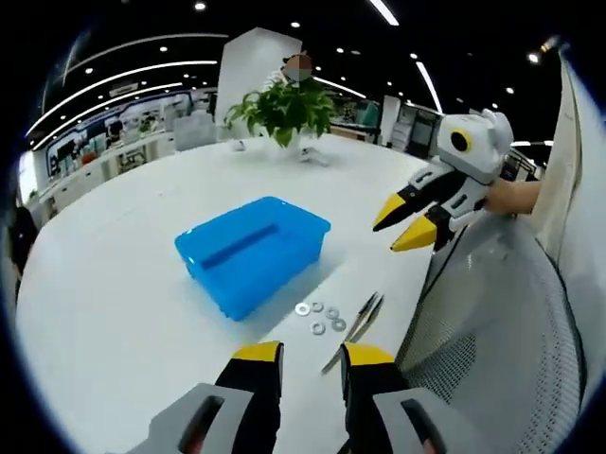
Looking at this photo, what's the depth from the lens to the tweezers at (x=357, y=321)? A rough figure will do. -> ~209 millimeters
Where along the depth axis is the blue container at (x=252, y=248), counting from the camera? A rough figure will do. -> ~278 millimeters
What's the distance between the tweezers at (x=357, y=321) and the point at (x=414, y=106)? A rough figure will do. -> ~5925 millimeters
